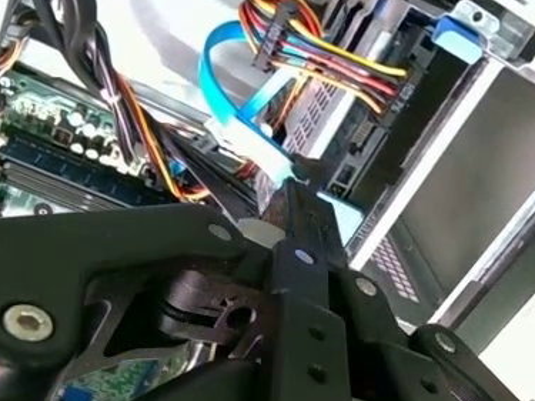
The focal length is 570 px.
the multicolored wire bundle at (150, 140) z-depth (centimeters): 29.4
